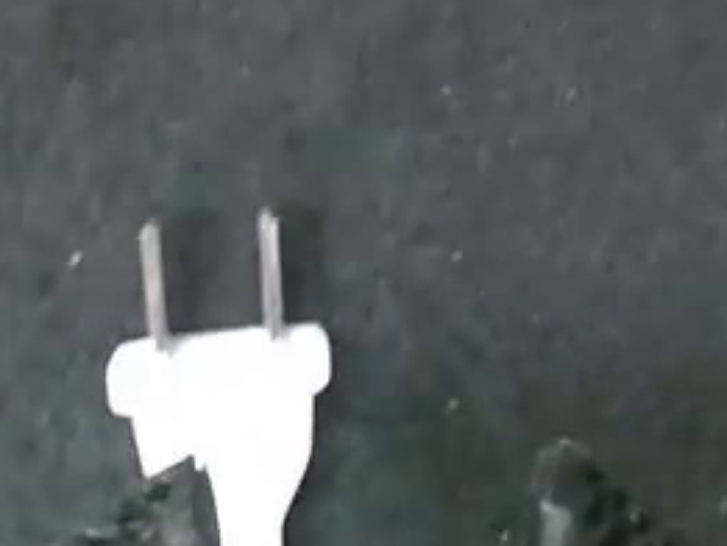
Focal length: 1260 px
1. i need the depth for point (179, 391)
About 13.8 centimeters
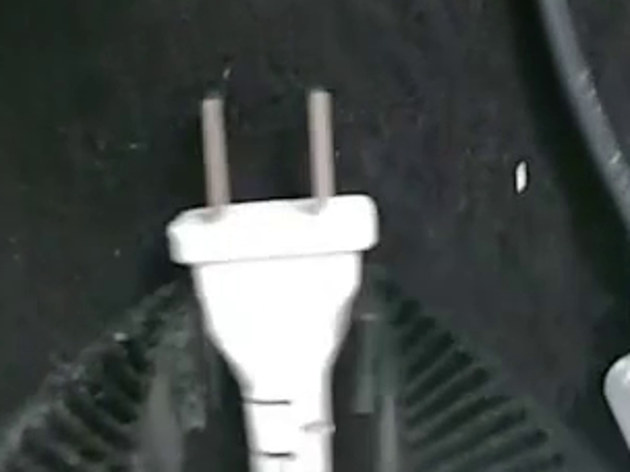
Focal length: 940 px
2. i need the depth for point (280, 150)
About 12.2 centimeters
